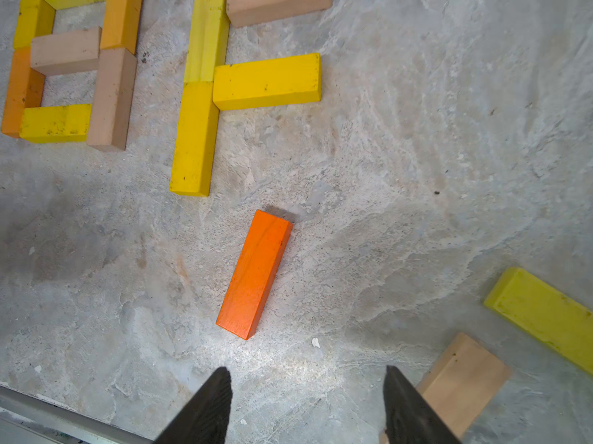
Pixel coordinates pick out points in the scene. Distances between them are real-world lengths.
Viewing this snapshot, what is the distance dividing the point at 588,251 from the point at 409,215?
111mm

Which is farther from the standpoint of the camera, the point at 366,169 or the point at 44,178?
the point at 44,178

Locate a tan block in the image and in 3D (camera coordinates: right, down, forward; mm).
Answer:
(463,376), at (106, 91, 149)

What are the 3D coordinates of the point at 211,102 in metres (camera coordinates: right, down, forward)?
(-0.074, -0.096, 0.223)

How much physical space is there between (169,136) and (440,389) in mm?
293

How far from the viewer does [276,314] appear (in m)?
0.20

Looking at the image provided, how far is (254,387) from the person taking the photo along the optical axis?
0.20m

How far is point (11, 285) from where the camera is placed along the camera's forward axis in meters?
0.27

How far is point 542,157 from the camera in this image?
169 millimetres

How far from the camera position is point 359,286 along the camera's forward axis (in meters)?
0.18

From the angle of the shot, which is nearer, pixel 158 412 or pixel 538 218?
pixel 538 218

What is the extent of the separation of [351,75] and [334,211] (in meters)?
0.11

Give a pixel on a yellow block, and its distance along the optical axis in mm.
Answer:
[577,337], 138 mm

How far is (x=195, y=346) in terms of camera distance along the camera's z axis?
0.21 metres

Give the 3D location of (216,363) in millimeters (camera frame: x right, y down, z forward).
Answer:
(-67, 111, 205)

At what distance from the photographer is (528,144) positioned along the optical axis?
17.2 centimetres

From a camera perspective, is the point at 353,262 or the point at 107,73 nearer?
the point at 353,262

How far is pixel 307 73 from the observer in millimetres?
203

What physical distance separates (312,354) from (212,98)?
21.6cm
